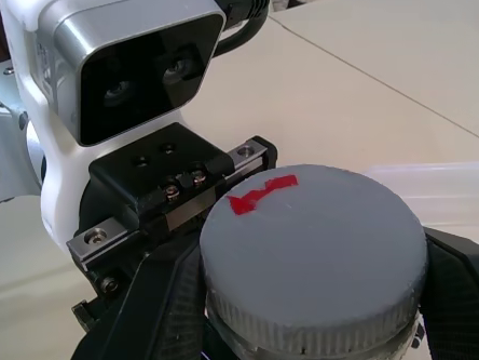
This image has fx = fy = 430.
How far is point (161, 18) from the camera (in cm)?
9.7
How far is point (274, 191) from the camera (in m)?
0.097
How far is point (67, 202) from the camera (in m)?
0.144
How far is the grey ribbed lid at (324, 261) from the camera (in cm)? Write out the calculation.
Actual size ≈ 4.3 cm
Opposite edges: (203, 261), (426, 261)
Size in the image = 426 - 203 = 223 px
Depth = focal length × actual size / size in the image = 430 × 4.3 / 223 = 8.3 cm
